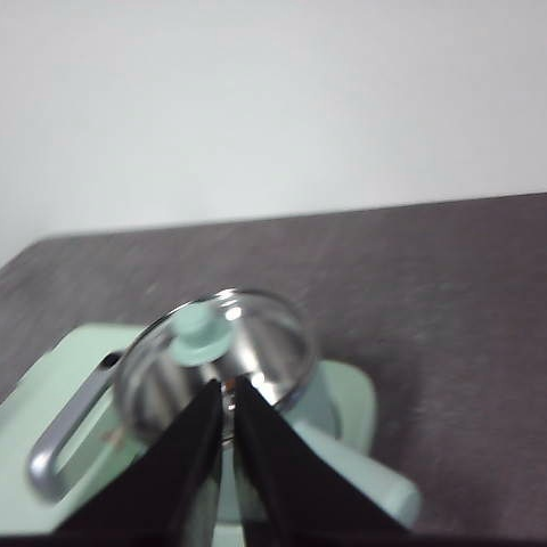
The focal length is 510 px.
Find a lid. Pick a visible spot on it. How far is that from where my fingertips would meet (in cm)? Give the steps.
Where the fingertips would meet: pixel (229, 395), depth ≈ 12.3 cm
Lid: pixel (233, 333), depth ≈ 37.3 cm
Ahead = object depth - fingertip depth = 37.3 - 12.3 = 25.0 cm
Right of the fingertips ≈ 0.4 cm
Down from the fingertips ≈ 1.5 cm
Total distance = sqrt(ahead^2 + right^2 + down^2) = sqrt(25.0^2 + 0.4^2 + 1.5^2) = 25.0 cm
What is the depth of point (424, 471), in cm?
41.1
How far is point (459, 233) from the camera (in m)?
0.653
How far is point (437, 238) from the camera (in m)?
0.657
